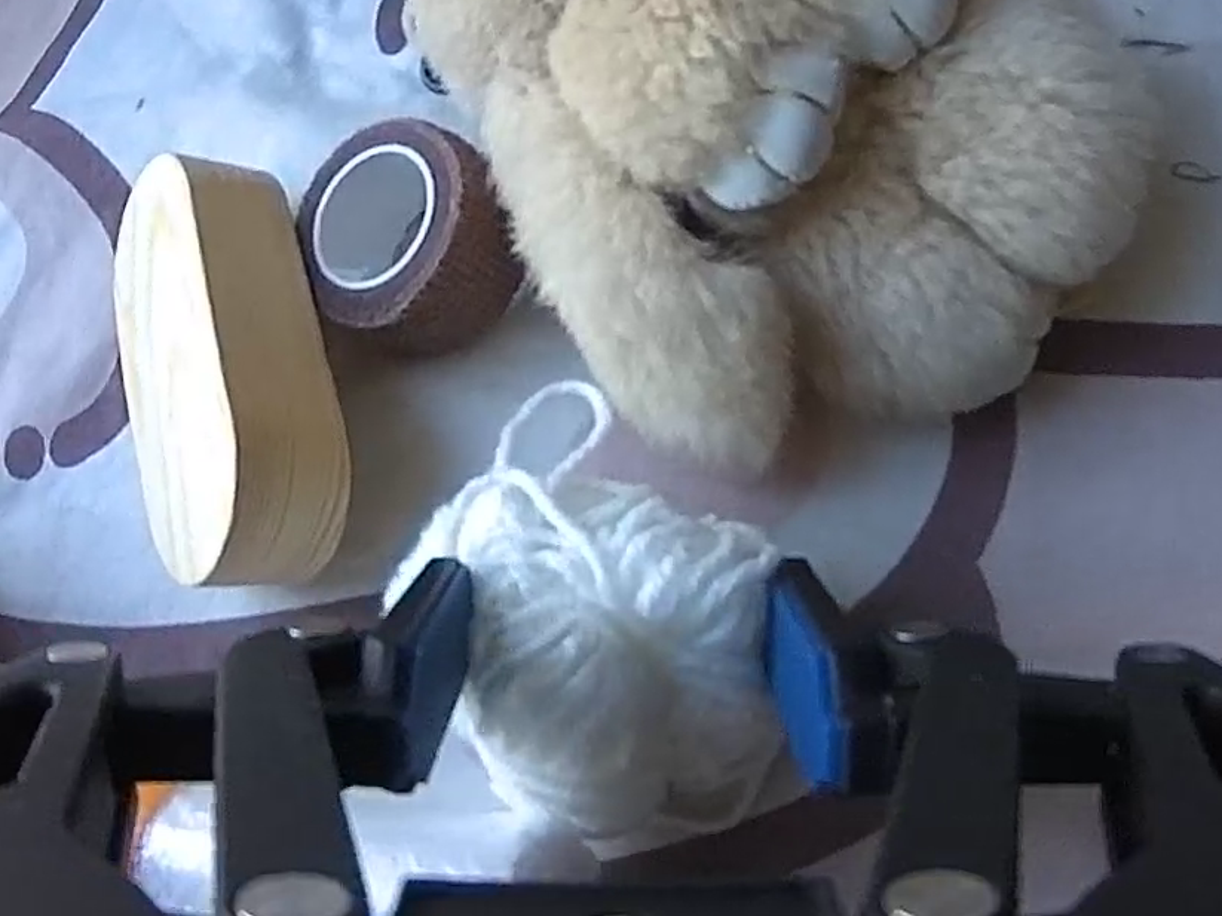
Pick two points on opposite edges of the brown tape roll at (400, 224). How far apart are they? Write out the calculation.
Physical size ≈ 4.7 cm
Edges: (367, 128), (440, 353)
Apparent size = √((440 − 367)² + (353 − 128)²) = 237 px
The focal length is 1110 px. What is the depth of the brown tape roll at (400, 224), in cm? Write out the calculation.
Distance from the camera = focal length × physical size / apparent size = 1110 × 4.7 / 237 = 22.0 cm
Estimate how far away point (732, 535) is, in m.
0.131
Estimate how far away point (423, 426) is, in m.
0.214
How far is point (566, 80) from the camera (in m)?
0.177
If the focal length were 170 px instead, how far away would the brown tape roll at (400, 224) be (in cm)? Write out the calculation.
Distance from the camera = focal length × physical size / apparent size = 170 × 4.7 / 237 = 3.4 cm
